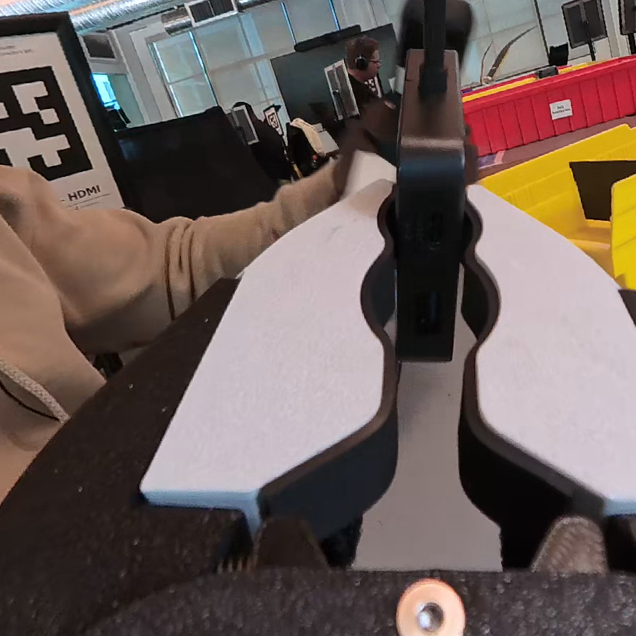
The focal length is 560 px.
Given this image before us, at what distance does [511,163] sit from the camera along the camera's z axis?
858 mm

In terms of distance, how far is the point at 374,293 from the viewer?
98 mm

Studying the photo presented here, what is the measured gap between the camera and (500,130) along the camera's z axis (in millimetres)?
987

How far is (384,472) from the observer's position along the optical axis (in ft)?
0.265

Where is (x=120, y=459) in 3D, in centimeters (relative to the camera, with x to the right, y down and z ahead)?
(-2.1, 1.5, 7.6)

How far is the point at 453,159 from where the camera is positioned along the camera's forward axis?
9.8 cm

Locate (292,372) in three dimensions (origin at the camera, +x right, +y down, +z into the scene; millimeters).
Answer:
(-2, 6, 82)

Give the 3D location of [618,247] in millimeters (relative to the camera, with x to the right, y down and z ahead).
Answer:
(244, -59, 412)

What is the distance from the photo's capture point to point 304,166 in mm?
4762

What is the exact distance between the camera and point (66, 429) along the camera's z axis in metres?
0.081

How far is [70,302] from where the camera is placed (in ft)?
1.748

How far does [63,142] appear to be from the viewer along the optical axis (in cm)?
85.9
